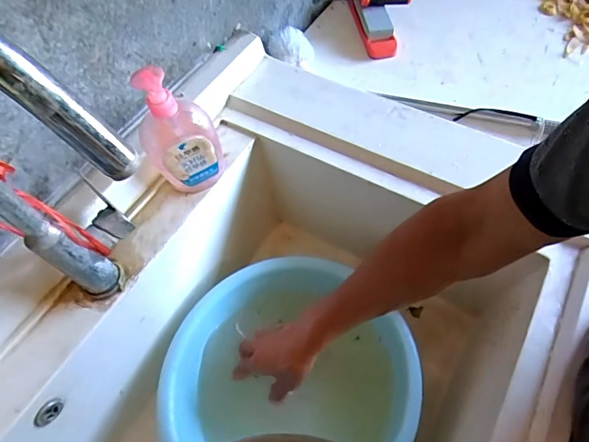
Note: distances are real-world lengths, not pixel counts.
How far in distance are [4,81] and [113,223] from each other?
0.305 meters

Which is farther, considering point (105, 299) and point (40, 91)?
point (105, 299)

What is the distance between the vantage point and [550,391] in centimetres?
42.3

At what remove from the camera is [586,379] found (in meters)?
0.386

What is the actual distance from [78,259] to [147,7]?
326 millimetres

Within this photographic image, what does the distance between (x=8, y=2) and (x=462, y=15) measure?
766mm

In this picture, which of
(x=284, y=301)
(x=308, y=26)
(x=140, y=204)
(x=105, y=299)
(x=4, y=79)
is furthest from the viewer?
(x=308, y=26)

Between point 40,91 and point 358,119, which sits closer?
point 40,91

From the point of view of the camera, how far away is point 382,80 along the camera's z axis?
767 millimetres

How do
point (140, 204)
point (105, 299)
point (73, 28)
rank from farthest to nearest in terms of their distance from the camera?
1. point (140, 204)
2. point (105, 299)
3. point (73, 28)

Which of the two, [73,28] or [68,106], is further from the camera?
[73,28]

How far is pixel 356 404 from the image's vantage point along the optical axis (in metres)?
0.601

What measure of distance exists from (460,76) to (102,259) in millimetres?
654

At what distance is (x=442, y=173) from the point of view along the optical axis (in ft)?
1.821

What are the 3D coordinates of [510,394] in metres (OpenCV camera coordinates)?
(0.227, 0.181, 0.428)

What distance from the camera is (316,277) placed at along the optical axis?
0.643 m

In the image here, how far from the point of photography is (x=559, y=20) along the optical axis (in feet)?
2.615

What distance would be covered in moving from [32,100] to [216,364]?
19.60 inches

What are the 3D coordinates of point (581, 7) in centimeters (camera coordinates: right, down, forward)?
(59.1, -43.9, 79.7)

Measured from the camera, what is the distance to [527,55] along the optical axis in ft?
2.483

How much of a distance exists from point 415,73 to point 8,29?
616 mm

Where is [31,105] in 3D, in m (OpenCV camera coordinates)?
(-0.133, -0.059, 0.225)

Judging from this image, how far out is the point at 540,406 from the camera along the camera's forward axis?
417 mm
